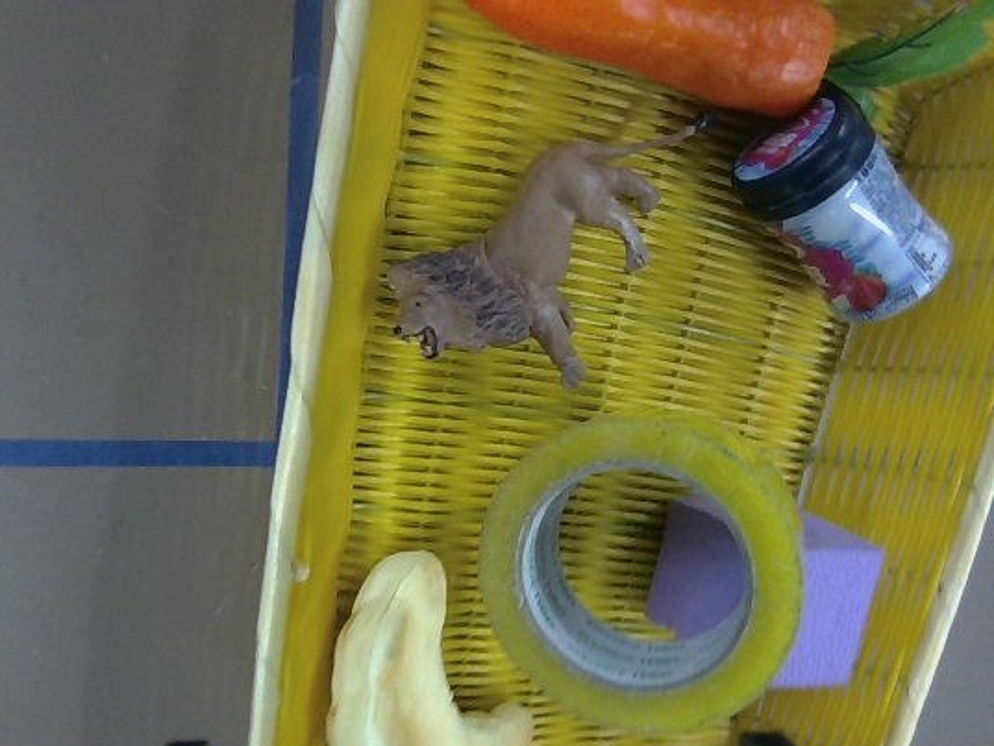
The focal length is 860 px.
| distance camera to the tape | 11.3 inches |
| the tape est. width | 3.9 inches |
